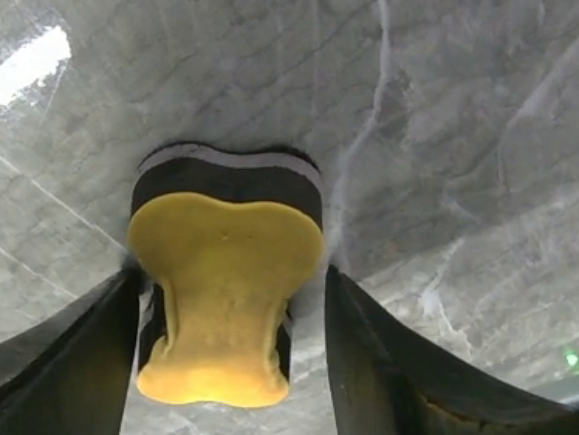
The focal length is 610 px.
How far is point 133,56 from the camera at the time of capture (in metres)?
0.11

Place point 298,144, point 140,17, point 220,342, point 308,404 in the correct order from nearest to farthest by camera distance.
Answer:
point 140,17
point 298,144
point 220,342
point 308,404

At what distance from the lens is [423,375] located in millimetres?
87

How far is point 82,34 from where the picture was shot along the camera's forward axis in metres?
0.10

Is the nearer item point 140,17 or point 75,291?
point 140,17

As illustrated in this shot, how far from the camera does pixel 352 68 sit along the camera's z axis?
0.11 meters

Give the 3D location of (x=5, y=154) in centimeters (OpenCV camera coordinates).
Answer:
(-5.7, -1.3, 11.9)

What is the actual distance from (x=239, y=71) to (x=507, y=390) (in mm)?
68

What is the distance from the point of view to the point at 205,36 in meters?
0.10

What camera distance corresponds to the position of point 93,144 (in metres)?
0.12

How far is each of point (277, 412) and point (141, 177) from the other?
0.354 ft

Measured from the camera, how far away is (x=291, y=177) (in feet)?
0.40

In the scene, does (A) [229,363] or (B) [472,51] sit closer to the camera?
(B) [472,51]

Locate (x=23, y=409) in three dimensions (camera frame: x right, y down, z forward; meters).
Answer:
(-0.033, 0.024, 0.074)

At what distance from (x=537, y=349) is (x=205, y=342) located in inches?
3.96

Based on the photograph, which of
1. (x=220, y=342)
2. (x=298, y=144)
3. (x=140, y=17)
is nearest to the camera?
(x=140, y=17)

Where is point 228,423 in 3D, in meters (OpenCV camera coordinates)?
(-0.021, 0.069, 0.202)

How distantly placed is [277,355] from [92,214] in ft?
0.18

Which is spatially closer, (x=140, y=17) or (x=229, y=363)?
(x=140, y=17)

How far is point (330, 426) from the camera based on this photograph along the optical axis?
20.9 cm

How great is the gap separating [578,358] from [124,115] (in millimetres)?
151

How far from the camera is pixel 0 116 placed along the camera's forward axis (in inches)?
4.42

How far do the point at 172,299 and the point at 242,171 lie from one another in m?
0.04
